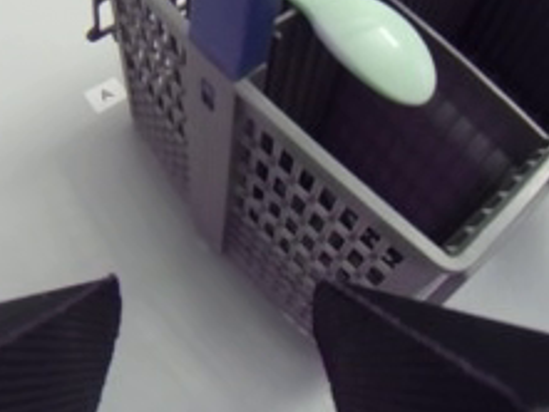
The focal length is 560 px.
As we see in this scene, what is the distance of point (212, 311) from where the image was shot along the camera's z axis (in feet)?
0.733

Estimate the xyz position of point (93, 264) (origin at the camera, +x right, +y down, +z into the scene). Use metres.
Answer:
(-0.075, 0.025, 0.225)

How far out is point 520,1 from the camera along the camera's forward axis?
22.0 cm

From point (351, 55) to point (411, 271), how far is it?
5.3cm

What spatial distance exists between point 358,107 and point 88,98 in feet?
0.460

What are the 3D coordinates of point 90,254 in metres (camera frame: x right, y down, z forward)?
(-0.076, 0.021, 0.227)

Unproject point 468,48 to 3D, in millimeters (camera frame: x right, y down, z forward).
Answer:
(96, -75, 256)

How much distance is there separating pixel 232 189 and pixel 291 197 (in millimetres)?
31

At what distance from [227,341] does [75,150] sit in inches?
4.37

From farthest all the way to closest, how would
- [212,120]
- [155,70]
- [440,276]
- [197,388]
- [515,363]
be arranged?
[197,388] → [155,70] → [212,120] → [440,276] → [515,363]

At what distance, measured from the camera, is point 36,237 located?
0.226 meters

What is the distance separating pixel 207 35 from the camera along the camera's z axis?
12.4cm

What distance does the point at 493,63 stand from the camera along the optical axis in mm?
250

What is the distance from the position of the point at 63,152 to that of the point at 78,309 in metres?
0.178

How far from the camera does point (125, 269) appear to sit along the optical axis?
226 mm

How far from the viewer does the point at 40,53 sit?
0.881ft

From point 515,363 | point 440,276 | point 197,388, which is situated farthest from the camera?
point 197,388

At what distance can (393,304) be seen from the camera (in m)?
0.085

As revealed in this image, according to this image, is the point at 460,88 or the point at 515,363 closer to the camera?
the point at 515,363

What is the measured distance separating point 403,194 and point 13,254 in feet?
0.525

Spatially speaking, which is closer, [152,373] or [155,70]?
[155,70]

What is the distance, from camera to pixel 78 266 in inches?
8.81
